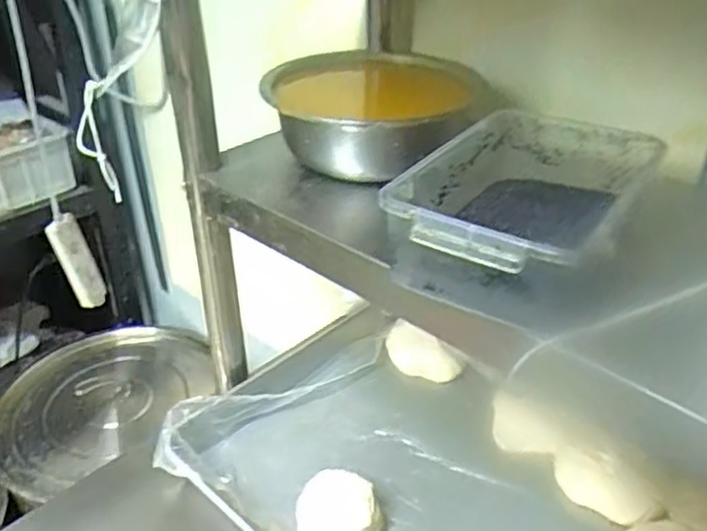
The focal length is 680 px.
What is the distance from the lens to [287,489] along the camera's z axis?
27.25 inches

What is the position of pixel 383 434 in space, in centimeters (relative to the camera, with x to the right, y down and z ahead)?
(3.3, 18.5, 74.1)

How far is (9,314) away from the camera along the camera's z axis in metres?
1.726

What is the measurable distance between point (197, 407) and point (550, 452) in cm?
37.0

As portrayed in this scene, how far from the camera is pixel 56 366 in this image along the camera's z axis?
1469mm

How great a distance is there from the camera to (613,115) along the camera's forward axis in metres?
0.567

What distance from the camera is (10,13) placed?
1.345m

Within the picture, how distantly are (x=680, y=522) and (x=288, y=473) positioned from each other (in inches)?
14.69

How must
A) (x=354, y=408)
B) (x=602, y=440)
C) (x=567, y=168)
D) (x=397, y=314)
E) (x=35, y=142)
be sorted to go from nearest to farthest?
(x=567, y=168) → (x=602, y=440) → (x=354, y=408) → (x=397, y=314) → (x=35, y=142)

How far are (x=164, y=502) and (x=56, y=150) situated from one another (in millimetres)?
881

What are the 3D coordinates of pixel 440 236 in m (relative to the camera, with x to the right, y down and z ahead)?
(0.051, -0.017, 0.397)

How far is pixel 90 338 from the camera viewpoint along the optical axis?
152.7 centimetres

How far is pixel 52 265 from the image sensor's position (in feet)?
4.825

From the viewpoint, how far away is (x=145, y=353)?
58.78 inches

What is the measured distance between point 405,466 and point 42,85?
4.709 ft

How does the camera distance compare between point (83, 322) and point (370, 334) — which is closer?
point (370, 334)

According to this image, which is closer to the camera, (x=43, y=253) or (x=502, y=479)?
(x=502, y=479)

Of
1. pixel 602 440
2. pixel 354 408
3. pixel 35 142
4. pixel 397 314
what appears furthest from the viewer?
pixel 35 142

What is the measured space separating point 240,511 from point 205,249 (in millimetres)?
250

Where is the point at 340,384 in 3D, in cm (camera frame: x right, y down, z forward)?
(-1.5, 13.9, 79.0)

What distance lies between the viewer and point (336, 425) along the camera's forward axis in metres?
0.748

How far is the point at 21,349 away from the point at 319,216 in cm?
132.7

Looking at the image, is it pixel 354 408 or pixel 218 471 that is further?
pixel 354 408
